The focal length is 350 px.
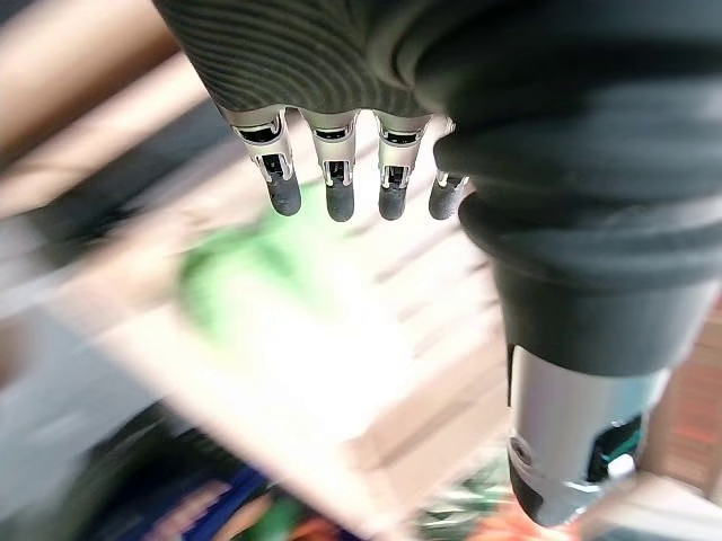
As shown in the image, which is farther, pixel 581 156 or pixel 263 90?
pixel 263 90

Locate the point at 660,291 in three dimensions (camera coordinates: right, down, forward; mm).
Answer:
(54, 0, 65)

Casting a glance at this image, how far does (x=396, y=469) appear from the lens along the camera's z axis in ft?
1.709

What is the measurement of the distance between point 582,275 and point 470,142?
3.0 centimetres

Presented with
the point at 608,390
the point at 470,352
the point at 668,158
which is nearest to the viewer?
the point at 668,158

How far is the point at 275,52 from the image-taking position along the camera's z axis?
73mm

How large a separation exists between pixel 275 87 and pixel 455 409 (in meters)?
0.546

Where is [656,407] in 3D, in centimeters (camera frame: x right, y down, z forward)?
(54.9, 22.2, 67.2)

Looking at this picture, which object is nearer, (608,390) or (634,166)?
(634,166)

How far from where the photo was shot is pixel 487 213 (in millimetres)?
68

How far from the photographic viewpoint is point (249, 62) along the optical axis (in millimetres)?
76

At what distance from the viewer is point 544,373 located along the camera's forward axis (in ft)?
0.262

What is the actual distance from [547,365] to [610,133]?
4.7 cm

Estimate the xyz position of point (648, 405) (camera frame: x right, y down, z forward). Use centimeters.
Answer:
(6.4, 2.6, 8.1)

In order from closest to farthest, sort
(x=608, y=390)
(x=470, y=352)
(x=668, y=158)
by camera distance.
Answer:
1. (x=668, y=158)
2. (x=608, y=390)
3. (x=470, y=352)

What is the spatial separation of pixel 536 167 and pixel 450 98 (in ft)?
0.065

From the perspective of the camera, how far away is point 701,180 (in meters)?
0.054

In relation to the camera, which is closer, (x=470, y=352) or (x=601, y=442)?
(x=601, y=442)

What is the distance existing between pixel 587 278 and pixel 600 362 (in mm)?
22

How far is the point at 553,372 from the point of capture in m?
0.078

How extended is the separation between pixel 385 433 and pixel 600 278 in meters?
0.555

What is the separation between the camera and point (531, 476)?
0.333ft

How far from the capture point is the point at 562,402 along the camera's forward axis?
82 mm
